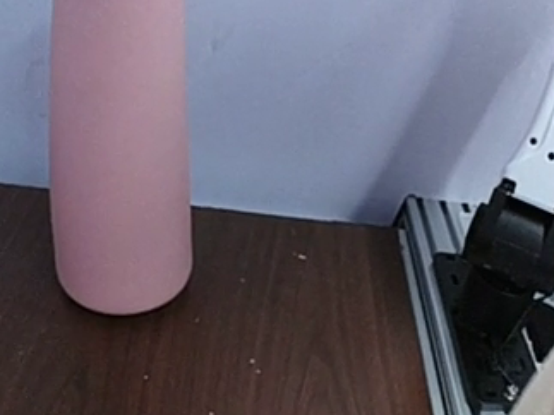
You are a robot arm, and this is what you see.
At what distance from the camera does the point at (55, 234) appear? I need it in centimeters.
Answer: Close to 45.5 cm.
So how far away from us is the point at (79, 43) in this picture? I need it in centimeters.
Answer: The point at (79, 43) sits about 35.3 cm away.
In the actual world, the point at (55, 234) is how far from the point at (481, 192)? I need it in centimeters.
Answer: Roughly 48.2 cm in a straight line.
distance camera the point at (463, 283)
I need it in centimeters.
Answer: 53.3 cm from the camera.
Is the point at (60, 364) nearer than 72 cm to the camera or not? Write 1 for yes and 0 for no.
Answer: 1
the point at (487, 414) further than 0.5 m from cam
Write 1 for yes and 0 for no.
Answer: 0
